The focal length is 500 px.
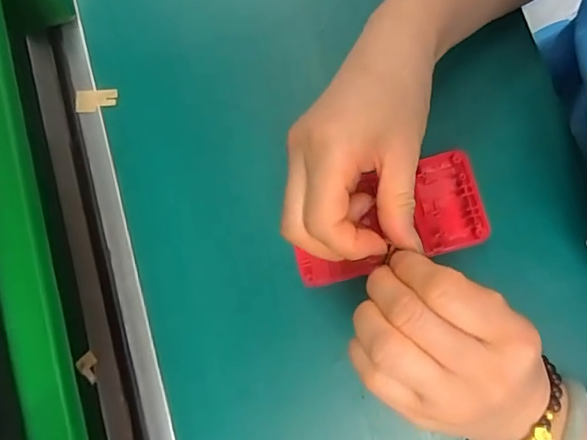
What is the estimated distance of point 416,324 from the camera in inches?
8.07

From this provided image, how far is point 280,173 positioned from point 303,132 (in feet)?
1.247

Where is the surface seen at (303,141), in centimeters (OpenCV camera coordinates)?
(0.5, -3.7, 23.3)

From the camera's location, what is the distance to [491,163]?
1.066ft

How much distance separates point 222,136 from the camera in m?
0.598

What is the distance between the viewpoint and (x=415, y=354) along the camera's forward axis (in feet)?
0.664

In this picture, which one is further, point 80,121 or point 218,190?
point 218,190

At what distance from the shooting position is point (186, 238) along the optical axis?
0.613 metres

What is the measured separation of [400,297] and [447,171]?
0.137 metres

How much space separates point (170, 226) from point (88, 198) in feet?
0.833

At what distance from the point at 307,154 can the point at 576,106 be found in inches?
10.09

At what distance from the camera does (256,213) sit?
0.621m

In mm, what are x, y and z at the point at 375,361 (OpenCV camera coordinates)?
(34, 58, 207)

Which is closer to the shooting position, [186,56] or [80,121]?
[80,121]

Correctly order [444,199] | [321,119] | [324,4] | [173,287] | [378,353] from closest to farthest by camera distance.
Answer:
[378,353] → [321,119] → [444,199] → [324,4] → [173,287]

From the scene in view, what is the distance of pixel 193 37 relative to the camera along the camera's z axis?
541 millimetres

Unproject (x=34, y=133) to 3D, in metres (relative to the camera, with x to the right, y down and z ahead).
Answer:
(-0.181, -0.061, 0.370)

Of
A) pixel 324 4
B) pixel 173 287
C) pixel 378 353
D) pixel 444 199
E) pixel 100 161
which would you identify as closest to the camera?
pixel 378 353

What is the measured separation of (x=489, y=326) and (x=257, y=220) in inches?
17.47

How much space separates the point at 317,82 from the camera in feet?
1.900

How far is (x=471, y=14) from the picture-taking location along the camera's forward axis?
28.5 centimetres

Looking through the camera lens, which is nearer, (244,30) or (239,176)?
(244,30)

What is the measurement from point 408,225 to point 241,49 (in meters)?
0.381
